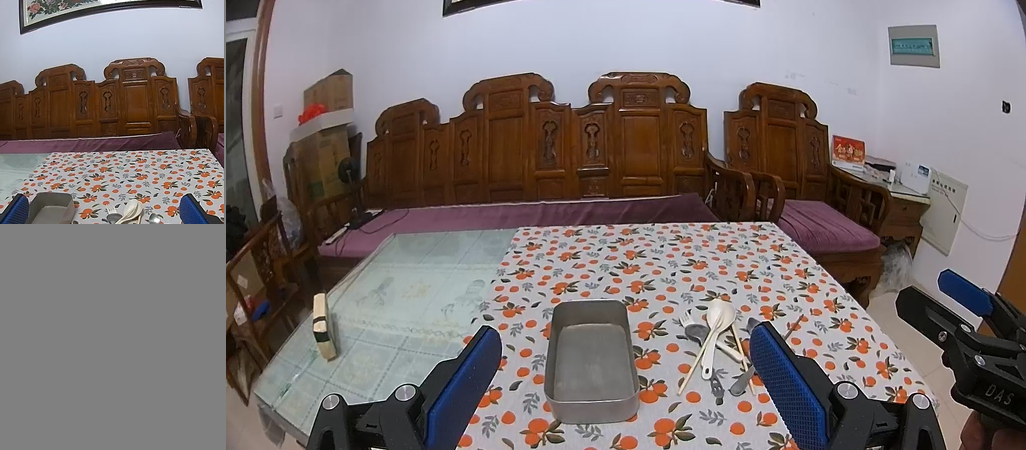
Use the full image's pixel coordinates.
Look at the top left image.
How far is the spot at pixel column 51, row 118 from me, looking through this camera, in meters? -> 1.705 meters
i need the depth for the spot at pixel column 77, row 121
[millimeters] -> 1648 millimeters
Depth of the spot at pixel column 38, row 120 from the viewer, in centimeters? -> 173.3 centimeters
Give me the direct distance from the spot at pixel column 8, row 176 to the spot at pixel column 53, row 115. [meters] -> 0.994 meters
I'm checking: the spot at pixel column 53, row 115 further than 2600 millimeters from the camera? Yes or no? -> No
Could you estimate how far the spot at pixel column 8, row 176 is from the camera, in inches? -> 29.3 inches
